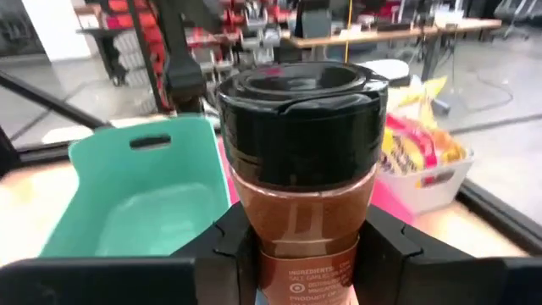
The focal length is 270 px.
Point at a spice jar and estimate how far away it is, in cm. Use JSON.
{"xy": [303, 108], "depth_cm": 5.6}
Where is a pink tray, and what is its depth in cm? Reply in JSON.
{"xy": [384, 199], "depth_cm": 31.7}
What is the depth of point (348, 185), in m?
0.064
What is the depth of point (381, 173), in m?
0.322
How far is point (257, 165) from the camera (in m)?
0.063
